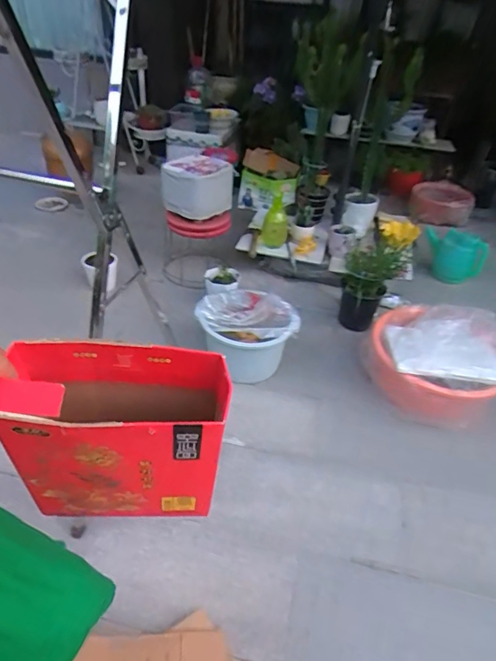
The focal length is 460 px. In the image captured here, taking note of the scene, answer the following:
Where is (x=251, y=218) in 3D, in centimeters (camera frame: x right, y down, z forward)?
(2.3, -65.8, 272.3)

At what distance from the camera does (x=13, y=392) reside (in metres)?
0.564

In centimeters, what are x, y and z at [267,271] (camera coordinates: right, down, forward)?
(10.5, -32.1, 252.2)

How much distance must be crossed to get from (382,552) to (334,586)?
7.23 inches

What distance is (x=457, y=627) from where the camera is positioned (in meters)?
1.193

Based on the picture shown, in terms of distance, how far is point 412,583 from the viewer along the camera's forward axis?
1277 millimetres

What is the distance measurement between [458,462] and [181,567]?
1.014 m

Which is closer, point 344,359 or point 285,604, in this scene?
point 285,604

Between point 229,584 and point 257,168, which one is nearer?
point 229,584

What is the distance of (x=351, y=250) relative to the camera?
2.104m

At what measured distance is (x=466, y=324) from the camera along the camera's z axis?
5.502 ft

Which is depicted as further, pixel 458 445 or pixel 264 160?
pixel 264 160

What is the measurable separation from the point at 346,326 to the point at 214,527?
115.4 centimetres

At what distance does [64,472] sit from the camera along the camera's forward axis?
656mm

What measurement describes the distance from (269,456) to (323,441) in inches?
8.45

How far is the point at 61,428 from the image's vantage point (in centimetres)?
55.5

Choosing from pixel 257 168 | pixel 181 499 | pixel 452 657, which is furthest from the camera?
pixel 257 168

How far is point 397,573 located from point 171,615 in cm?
62.4

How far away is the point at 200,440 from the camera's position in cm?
60.1

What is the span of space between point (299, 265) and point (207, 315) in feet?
2.689

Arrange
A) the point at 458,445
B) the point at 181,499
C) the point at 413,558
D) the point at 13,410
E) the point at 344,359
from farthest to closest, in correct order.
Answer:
1. the point at 344,359
2. the point at 458,445
3. the point at 413,558
4. the point at 181,499
5. the point at 13,410

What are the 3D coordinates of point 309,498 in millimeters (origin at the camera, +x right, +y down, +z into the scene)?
(198, 542, 1492)

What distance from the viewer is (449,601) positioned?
1.244 metres
